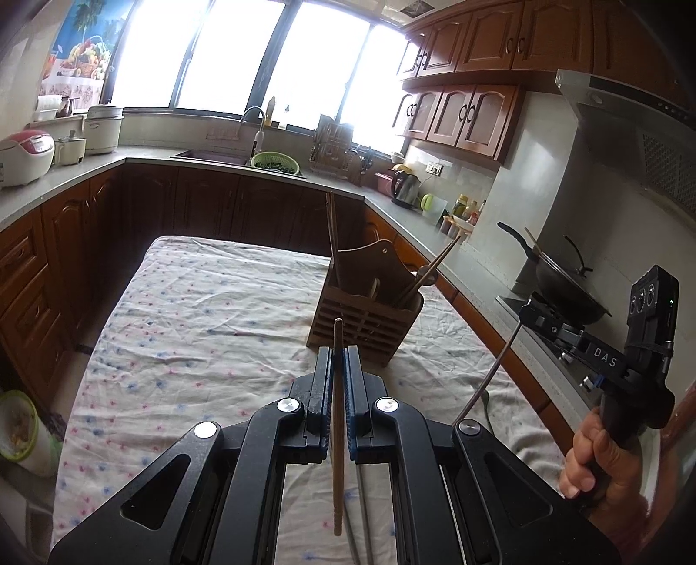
Tell me the distance from the camera to the spot at pixel column 327, row 71. Use meters. Answer in a sentence.
The distance from the camera to the spot at pixel column 327, row 71 is 1.61 metres.
What is the distance between the spot at pixel column 214, row 153 and the spot at pixel column 475, row 240, measured point to point? Use meters. Answer in a sentence.
The distance from the spot at pixel column 214, row 153 to the spot at pixel column 475, row 240 is 1.69 metres.
Range to the spot at pixel column 475, row 240? Use meters. Answer in a sentence.
The range from the camera to the spot at pixel column 475, row 240 is 1.10 metres.
Out of the spot at pixel column 276, row 100 and the spot at pixel column 201, row 385, which is closer in? Answer in a sentence.
Of the two, the spot at pixel column 276, row 100 and the spot at pixel column 201, row 385, the one nearest the camera is the spot at pixel column 201, row 385.
Please tell me the depth of the spot at pixel column 556, row 203 as seen from the camera. Use meters. Answer in a sentence.
The distance from the camera to the spot at pixel column 556, row 203 is 0.71 metres.
Relative to the camera, is the spot at pixel column 245, row 199 nearer than the spot at pixel column 214, row 153?
yep
Give me the direct distance from the spot at pixel column 556, row 203 to the spot at pixel column 201, row 385. Use meters. Answer in a sentence.
Between the spot at pixel column 556, row 203 and the spot at pixel column 201, row 385, the distance is 1.15 metres.
